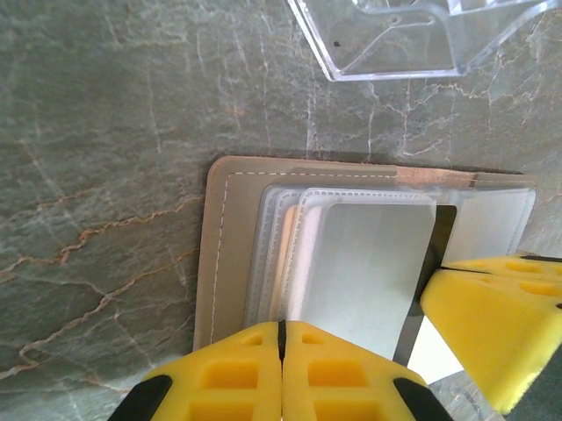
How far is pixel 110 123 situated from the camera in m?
0.063

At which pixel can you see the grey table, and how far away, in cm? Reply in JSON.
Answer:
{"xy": [106, 132], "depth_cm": 6.4}

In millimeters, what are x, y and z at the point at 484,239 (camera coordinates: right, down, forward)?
(86, 11, 142)

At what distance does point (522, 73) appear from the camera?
0.125m

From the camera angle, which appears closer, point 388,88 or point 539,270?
point 388,88

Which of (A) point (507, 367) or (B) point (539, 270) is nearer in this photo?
(A) point (507, 367)

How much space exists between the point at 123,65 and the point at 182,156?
0.065ft

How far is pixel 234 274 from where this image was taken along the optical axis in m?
0.089

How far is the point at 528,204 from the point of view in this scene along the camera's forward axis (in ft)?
0.515

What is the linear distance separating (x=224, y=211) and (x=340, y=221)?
0.032 metres

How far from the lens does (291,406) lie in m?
0.055

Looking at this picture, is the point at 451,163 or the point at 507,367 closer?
the point at 507,367

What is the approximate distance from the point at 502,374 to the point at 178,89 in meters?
0.108

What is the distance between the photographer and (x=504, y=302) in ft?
0.314

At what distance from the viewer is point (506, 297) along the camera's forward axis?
9.6 cm

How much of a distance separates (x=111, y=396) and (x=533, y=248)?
0.222m

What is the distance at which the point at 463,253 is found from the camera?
134 millimetres

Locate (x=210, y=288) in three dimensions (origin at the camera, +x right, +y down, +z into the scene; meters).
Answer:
(-0.017, 0.019, 0.087)
